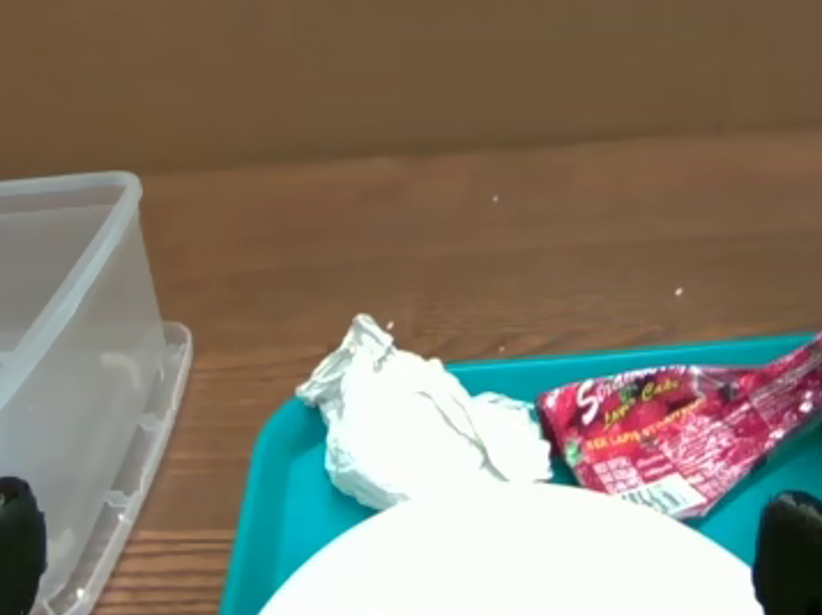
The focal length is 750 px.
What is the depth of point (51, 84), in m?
0.616
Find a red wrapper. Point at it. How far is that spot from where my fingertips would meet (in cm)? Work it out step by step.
Where the fingertips would meet: pixel (395, 520), depth: about 9.5 cm
Red wrapper: pixel (664, 434), depth: about 30.2 cm
Ahead = object depth - fingertip depth = 30.2 - 9.5 = 20.7 cm
Right of the fingertips: about 10.7 cm
Down from the fingertips: about 3.8 cm
Total distance = sqrt(ahead^2 + right^2 + down^2) = sqrt(20.7^2 + 10.7^2 + 3.8^2) = 23.6 cm
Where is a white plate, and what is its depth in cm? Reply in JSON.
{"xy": [562, 565], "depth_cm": 25.5}
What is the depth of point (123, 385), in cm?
33.3
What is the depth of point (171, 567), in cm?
29.2
